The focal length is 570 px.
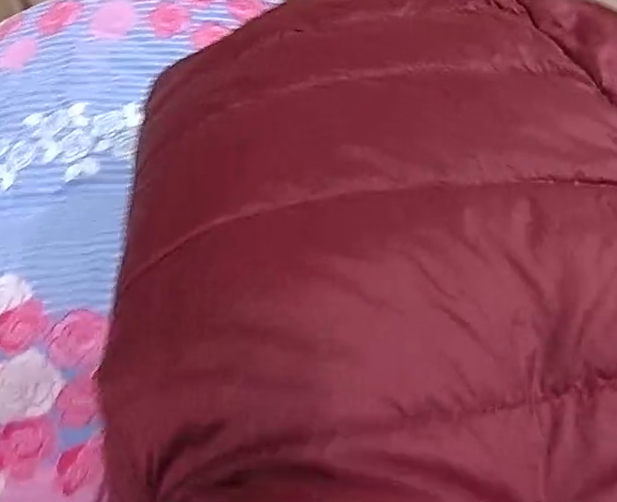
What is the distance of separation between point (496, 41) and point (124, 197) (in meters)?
0.21

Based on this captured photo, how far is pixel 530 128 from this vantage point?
0.507 ft

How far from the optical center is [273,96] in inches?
6.88

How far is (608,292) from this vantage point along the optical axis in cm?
12.3

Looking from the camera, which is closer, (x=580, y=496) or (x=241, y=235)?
(x=580, y=496)

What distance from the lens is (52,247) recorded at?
0.28 meters

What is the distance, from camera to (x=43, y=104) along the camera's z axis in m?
0.35

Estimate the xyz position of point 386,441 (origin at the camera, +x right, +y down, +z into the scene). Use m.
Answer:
(0.015, 0.036, 0.103)

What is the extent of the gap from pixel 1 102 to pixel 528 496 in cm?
38.5

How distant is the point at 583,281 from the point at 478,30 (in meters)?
0.11

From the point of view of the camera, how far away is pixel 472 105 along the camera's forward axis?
0.16 m

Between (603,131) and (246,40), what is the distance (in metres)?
0.14

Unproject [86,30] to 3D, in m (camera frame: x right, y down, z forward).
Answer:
(-0.158, -0.163, 0.369)

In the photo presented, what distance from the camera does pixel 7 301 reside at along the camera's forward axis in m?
0.25

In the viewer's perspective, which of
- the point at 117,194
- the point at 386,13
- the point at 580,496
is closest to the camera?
the point at 580,496

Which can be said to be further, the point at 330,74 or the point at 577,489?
the point at 330,74

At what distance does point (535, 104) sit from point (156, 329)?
12.6 cm

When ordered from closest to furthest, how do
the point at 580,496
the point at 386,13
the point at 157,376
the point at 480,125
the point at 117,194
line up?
the point at 580,496
the point at 157,376
the point at 480,125
the point at 386,13
the point at 117,194

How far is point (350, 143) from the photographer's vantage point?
0.15 meters

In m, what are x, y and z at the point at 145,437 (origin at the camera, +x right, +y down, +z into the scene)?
(-0.037, 0.040, 0.120)

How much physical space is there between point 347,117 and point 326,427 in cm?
9.0

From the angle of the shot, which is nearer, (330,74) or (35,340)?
(330,74)

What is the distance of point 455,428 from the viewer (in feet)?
0.35
